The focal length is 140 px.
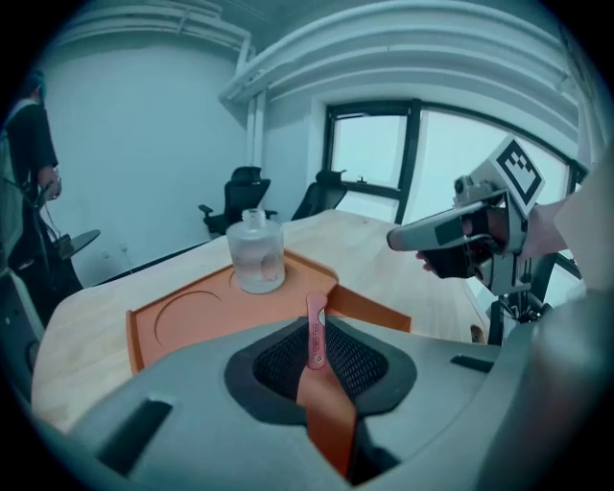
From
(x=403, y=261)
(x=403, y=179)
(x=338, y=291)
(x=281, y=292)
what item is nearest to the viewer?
(x=281, y=292)

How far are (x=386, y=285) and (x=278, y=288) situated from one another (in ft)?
0.811

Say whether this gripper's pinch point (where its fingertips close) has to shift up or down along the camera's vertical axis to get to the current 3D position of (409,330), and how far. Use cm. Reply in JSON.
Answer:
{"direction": "down", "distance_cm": 4.9}

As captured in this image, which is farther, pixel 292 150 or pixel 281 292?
pixel 292 150

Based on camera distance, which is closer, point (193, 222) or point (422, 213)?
point (422, 213)

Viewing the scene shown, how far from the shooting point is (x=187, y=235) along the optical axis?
1513 mm

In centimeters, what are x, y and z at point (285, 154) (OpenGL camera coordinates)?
(-28.6, 103.2, -147.2)

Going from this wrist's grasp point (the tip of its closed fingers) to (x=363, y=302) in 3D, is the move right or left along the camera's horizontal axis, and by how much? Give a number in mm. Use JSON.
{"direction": "right", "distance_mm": 65}

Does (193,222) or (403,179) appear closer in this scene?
(403,179)

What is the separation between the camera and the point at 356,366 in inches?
2.53

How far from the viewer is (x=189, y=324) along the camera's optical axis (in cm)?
11.1

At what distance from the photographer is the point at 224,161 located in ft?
5.170

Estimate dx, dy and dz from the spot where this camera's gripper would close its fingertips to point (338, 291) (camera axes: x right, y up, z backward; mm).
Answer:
(32, -13, -95)

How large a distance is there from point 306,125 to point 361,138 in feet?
1.869

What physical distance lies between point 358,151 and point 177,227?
2.244 metres

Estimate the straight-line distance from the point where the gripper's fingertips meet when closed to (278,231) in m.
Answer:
0.095

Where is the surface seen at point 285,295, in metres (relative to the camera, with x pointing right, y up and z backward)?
(-0.031, -0.061, -0.168)

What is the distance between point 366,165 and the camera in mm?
1318

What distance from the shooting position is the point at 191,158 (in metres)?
1.249

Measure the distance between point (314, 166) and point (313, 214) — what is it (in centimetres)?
60.5

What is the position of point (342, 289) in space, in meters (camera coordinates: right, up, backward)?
(0.045, -0.062, -0.200)

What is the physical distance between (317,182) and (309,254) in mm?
1159

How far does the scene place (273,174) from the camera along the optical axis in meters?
1.664

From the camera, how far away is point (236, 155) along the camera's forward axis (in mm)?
1672

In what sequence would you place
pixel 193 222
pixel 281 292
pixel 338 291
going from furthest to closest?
1. pixel 193 222
2. pixel 338 291
3. pixel 281 292

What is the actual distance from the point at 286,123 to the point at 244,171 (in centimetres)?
80.3

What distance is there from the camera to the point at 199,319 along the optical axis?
120mm
